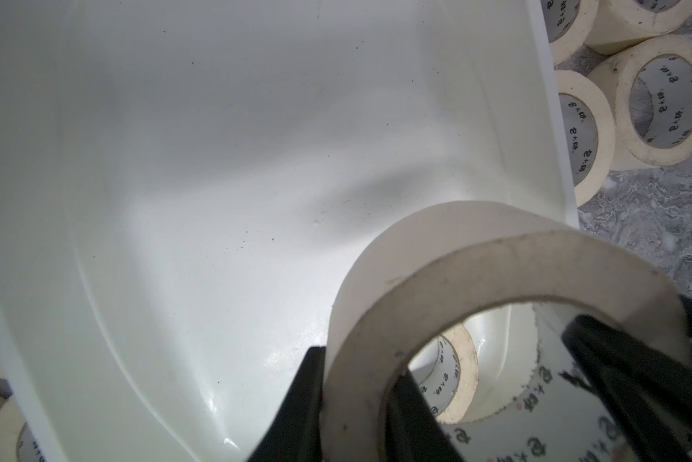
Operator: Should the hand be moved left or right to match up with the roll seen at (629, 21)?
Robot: right
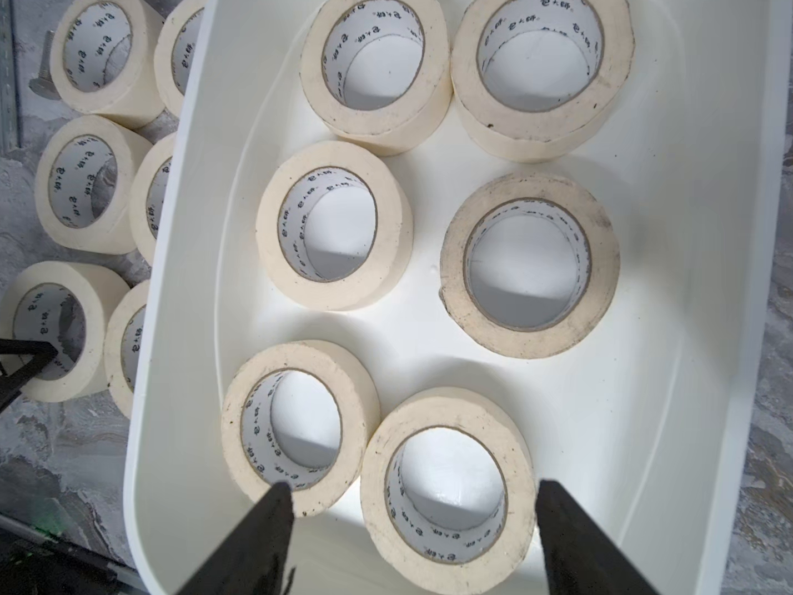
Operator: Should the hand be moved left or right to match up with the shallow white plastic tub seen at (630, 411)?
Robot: right
